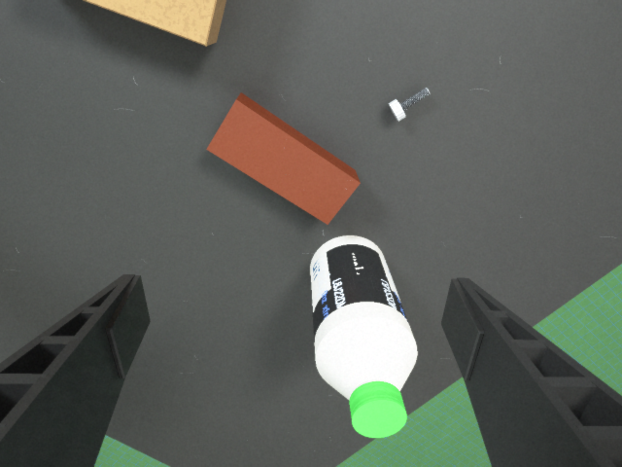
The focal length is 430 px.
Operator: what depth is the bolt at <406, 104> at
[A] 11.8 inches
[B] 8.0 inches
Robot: [A] 11.8 inches
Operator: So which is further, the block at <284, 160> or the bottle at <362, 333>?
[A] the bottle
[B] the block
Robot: [B] the block
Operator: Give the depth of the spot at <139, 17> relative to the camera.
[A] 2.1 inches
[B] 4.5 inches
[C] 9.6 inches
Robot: [C] 9.6 inches
